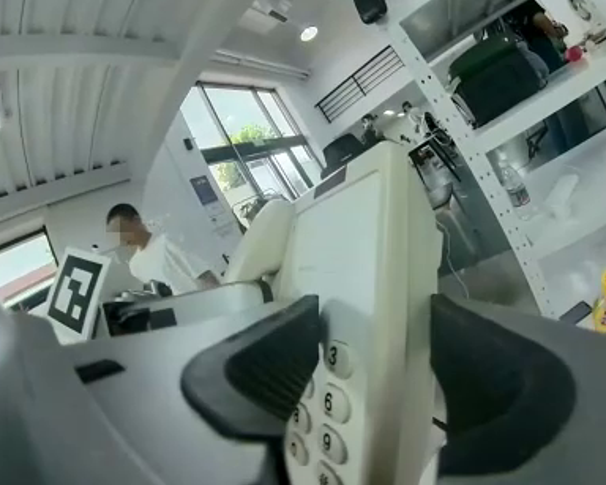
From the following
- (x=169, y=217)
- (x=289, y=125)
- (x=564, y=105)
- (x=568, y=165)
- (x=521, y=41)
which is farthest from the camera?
(x=289, y=125)

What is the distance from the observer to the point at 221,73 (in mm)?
4773

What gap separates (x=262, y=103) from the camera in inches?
230.95

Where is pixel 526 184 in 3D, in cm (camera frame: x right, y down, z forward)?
(95.6, -20.5, 71.7)

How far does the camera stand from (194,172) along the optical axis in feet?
11.987

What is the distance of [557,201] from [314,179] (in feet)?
19.972

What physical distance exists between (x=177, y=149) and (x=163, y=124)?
4.844 ft

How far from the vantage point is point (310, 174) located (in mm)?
6265

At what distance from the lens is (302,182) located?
19.535 feet

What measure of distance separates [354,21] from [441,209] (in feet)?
22.465

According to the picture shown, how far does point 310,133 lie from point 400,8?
642.8 cm

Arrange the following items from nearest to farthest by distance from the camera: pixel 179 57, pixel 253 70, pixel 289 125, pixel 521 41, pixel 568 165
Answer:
pixel 521 41, pixel 568 165, pixel 179 57, pixel 253 70, pixel 289 125

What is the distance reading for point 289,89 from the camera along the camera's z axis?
245.46 inches

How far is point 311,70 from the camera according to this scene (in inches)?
242.16

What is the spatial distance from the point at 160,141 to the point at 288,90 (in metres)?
5.068

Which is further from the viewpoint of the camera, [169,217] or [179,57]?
[169,217]

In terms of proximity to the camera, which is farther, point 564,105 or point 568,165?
point 568,165

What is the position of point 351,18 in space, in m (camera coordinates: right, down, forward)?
(0.976, -6.140, 4.652)

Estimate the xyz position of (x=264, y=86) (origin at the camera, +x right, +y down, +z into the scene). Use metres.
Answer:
(-1.329, -4.339, 5.978)

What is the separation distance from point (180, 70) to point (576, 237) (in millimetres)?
2589

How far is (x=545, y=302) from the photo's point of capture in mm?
518

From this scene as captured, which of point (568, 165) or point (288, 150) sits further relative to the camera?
point (288, 150)

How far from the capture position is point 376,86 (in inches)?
222.74
